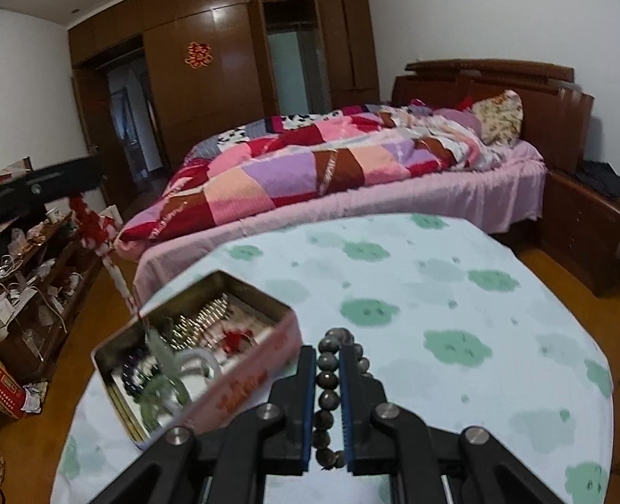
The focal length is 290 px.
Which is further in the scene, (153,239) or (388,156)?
(388,156)

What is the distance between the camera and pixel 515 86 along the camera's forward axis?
1.237 metres

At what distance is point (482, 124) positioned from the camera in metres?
1.340

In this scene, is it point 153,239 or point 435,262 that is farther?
point 153,239

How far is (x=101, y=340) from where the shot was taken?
1.224 meters

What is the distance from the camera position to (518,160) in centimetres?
117.1

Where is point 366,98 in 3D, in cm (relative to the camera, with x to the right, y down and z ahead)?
(65.9, -189.2, 319.7)

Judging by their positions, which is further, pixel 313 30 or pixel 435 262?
pixel 313 30

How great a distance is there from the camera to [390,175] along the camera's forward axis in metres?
1.056

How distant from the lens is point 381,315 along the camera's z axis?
0.308 m

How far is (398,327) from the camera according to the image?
288 millimetres

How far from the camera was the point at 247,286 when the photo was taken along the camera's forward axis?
1.079ft

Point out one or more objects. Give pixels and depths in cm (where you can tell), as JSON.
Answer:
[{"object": "table", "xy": [428, 299], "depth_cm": 31.3}, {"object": "open jewelry tin", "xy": [218, 366]}, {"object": "dark bead bracelet", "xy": [332, 375]}, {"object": "bed", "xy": [380, 165], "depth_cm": 106.4}]

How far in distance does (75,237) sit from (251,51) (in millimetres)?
2556

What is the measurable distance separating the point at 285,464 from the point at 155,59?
11.769 ft

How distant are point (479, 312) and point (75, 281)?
2200 mm

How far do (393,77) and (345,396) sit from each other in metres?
3.543

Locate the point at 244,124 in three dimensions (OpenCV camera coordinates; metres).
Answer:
(-0.747, -1.466, 3.066)
